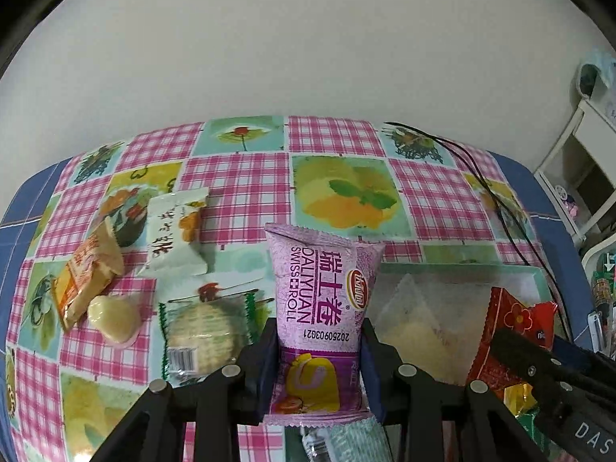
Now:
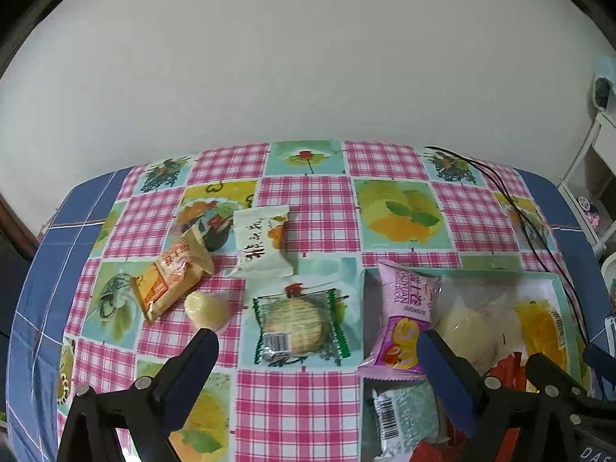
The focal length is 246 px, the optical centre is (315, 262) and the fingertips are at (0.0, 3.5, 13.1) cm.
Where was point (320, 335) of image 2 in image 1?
[232, 352]
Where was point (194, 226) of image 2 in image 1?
[111, 218]
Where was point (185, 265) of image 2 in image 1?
[92, 265]
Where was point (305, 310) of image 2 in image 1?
[214, 319]
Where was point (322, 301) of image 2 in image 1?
[238, 307]
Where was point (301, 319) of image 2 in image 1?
[209, 331]
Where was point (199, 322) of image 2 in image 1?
[103, 332]
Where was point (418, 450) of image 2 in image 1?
out of view
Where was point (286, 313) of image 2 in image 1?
[193, 323]
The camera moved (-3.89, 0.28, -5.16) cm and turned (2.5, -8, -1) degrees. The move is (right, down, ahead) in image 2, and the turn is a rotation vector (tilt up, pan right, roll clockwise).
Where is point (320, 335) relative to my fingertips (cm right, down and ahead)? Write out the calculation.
Match in image 1: (232, 352)
Lens distortion: too large to triangulate
Depth by eye ~ 20.3 cm
Right of the camera ~ 0.4 cm
Down from the camera ~ 6.2 cm
From the fingertips = (right, down, depth) - fingertips = (0.4, 6.2, 20.3) - (0.0, 3.5, 13.1) = (0.4, 2.7, 7.2) cm
Between the fingers? no
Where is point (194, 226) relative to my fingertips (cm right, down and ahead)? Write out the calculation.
Match in image 1: (111, 218)
Lens distortion: too large to triangulate
Depth by eye ~ 25.5 cm
Right of the camera ~ -13.8 cm
Down from the camera ~ -4.1 cm
From the fingertips = (right, down, depth) - fingertips = (-13.8, -4.1, 25.5) - (0.0, 3.5, 13.1) = (-13.8, -7.6, 12.4) cm
Between the fingers? no
